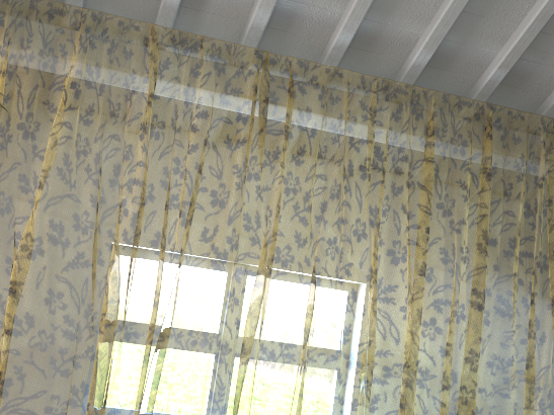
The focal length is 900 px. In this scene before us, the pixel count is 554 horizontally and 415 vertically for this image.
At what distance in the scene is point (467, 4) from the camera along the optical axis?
426 centimetres

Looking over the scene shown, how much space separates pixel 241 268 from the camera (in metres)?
10.1

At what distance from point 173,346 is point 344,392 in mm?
1900

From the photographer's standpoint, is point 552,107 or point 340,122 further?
point 340,122

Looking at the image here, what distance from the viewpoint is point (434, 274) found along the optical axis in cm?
1002

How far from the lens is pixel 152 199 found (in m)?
10.1

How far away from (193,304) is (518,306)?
3.61m

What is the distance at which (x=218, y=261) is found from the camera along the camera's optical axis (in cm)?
999

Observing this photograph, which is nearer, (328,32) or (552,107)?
(328,32)

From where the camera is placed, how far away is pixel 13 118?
10.3 m

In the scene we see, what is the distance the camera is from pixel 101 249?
10.1 m

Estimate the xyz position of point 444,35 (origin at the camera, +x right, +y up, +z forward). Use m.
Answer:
(0.82, 0.84, 4.35)

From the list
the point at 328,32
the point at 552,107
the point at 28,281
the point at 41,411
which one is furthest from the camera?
the point at 28,281

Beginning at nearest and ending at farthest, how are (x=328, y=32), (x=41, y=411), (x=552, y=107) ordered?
(x=328, y=32)
(x=552, y=107)
(x=41, y=411)

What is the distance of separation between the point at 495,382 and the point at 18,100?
245 inches

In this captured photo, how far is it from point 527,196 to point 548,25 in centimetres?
629

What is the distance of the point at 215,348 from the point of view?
9668 millimetres

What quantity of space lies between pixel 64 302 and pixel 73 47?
288 centimetres

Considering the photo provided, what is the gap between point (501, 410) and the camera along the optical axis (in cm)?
969

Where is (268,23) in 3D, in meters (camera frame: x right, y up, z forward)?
(-0.04, 0.90, 4.39)

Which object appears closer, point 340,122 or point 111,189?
point 340,122

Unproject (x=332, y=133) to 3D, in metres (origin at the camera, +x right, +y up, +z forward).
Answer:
(0.65, 0.86, 10.37)

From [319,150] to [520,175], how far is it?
91.2 inches
